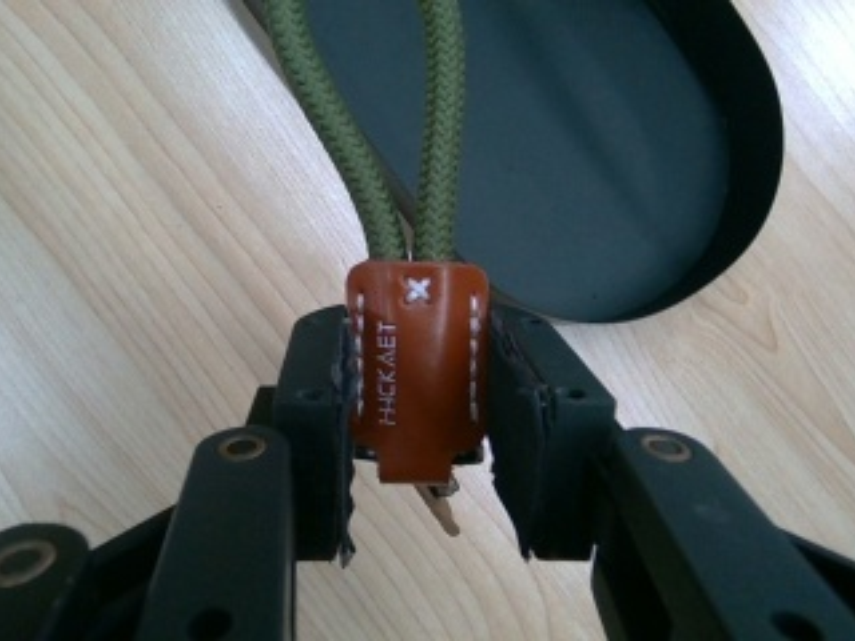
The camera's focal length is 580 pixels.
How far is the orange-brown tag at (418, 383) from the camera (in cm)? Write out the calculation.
Actual size ≈ 3.6 cm
Opposite edges: (418, 263), (418, 482)
Apparent size = 482 - 263 = 219 px
Distance from the camera = focal length · actual size / apparent size = 580 · 3.6 / 219 = 9.5 cm
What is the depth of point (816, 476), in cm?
25.7
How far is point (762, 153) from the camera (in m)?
0.241
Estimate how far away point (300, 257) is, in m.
0.246
